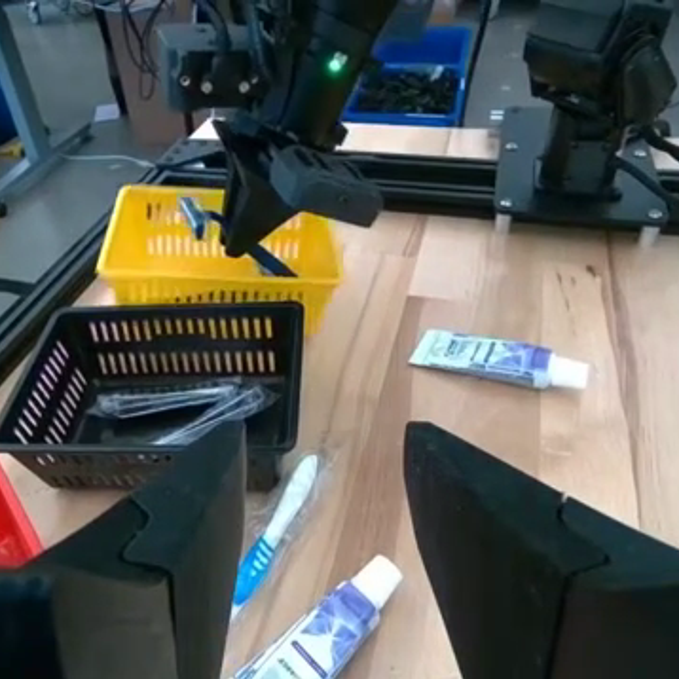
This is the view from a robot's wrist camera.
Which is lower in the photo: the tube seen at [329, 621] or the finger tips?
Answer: The tube seen at [329, 621].
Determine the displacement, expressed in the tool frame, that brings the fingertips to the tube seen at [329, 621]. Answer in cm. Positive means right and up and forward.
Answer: [1.3, -14.1, 10.7]
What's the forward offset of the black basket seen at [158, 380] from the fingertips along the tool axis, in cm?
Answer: 27.0
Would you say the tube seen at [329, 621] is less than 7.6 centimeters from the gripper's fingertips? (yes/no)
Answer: No.
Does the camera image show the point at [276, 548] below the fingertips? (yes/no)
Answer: Yes.
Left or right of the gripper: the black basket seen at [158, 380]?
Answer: left
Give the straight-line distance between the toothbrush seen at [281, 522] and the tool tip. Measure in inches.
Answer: 8.2
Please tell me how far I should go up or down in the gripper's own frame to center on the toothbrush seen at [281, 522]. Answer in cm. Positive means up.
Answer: -13.1
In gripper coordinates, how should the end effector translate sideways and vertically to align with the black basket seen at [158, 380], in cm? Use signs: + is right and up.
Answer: [-8.5, -10.0]
